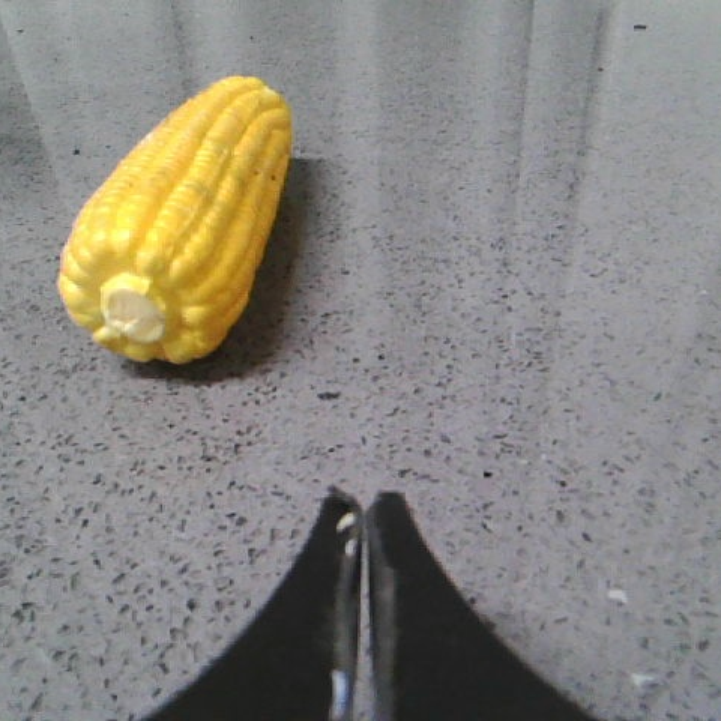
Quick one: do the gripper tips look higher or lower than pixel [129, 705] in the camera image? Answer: Higher
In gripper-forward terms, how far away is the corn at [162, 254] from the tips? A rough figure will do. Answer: About 3 in
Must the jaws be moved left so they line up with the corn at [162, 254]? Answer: Yes
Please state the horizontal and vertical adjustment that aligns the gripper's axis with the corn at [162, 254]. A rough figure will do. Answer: 2 in left and 1 in up
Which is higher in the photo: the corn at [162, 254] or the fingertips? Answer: The corn at [162, 254]
